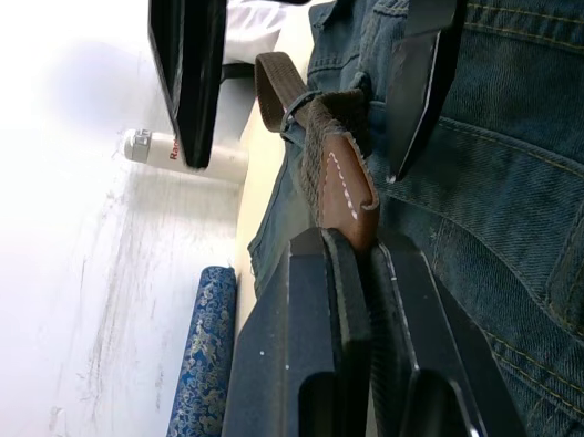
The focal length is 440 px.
Prompt: What's the as-the-crow-flies distance from the spot at (206, 343) to the spot at (82, 322)? In inches, please.
Response: 7.5in.

Prompt: How far does the spot at (206, 343) lie from the point of view of this shot? In inches, please.
Response: 24.1in.

Prompt: Hey, which is nearer the camera, the spot at (395, 320) or the spot at (119, 261)?
Response: The spot at (395, 320).

Prompt: Length of the straight line joining the spot at (192, 389) and the spot at (395, 320)? In inches, please.
Response: 22.4in.

Prompt: Camera-to-spot at (141, 436) range? In inches, please.
Response: 22.8in.

